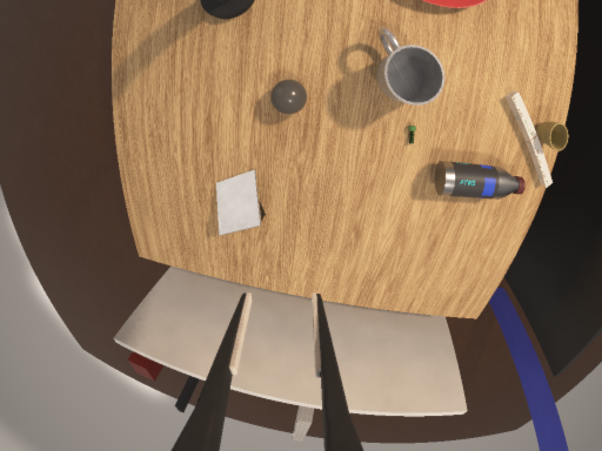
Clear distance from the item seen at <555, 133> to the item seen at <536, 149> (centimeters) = 0.8 cm
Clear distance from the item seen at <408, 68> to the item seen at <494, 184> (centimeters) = 9.8 cm
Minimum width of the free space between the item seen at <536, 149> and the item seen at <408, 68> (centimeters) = 14.1 cm
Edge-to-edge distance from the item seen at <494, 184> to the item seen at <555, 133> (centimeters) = 7.5 cm
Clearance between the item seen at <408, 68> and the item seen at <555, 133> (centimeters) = 21.6 cm
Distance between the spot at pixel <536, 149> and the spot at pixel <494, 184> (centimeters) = 12.0 cm
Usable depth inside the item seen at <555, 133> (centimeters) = 4.2 cm
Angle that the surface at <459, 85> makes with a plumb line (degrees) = 90°
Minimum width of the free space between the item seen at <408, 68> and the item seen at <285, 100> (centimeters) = 10.3 cm
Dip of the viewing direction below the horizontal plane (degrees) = 59°
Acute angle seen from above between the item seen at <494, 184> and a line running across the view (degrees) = 3°
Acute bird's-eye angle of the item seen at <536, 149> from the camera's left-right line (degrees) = 48°
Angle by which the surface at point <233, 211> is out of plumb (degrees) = 51°
